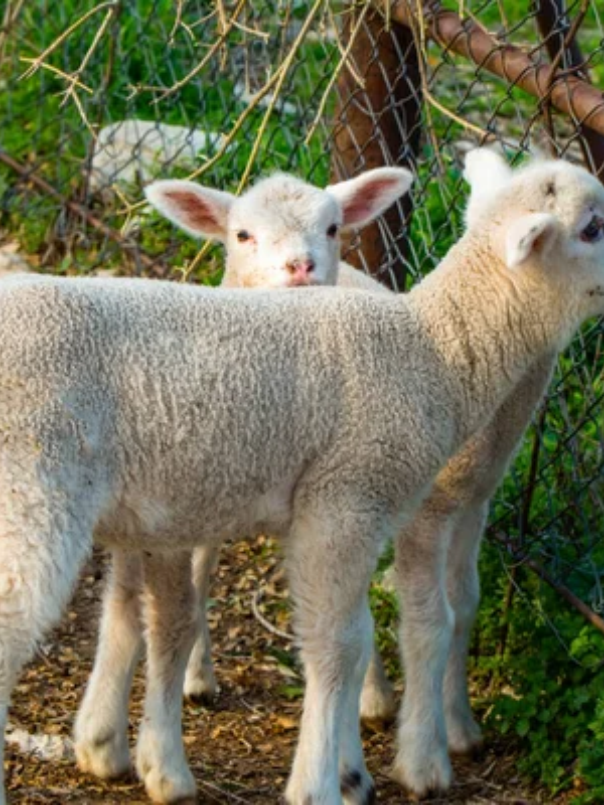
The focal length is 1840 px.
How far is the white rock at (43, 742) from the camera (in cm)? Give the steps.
Edge pixels: (5, 740), (73, 751)
Real size ≈ 17.3 cm
Size in the image = √((73 − 5)² + (751 − 740)²) = 69 px
Distance from the camera = focal length × real size / size in the image = 1840 × 17.3 / 69 = 461.3 cm
